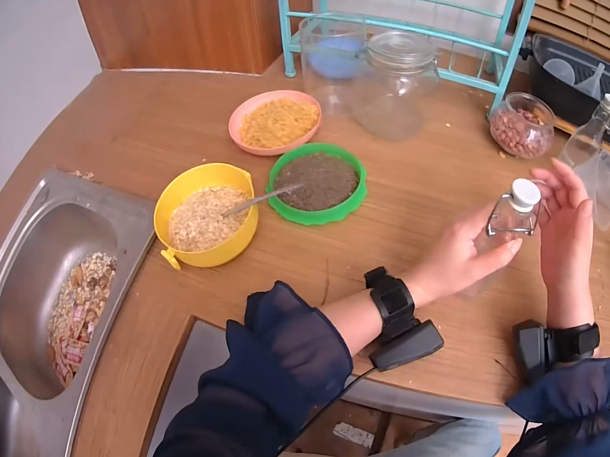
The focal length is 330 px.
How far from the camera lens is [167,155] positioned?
1.653 feet

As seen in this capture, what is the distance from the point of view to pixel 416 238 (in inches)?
15.10

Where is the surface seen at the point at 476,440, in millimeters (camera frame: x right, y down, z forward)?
(290, 390, 453)

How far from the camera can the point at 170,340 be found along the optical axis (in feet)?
1.147

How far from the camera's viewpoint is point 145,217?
436 millimetres

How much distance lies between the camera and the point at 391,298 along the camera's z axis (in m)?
0.292

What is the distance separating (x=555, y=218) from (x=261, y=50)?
56.7 cm

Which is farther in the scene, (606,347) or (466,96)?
(466,96)

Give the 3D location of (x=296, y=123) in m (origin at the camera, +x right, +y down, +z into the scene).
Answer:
(-0.016, -0.154, 0.476)

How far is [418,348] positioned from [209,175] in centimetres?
33.4

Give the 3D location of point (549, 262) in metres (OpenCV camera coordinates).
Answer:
(0.244, 0.035, 0.269)

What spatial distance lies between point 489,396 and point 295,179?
353mm

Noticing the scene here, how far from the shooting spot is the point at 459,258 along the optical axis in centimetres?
27.8

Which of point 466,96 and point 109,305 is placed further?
point 466,96

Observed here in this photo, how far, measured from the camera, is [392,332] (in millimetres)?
298

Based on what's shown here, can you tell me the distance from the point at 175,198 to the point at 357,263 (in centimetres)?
24.4

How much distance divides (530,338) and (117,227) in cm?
54.7

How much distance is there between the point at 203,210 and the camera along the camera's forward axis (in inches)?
15.57

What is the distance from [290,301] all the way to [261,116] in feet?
1.023

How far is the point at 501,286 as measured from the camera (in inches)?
13.30
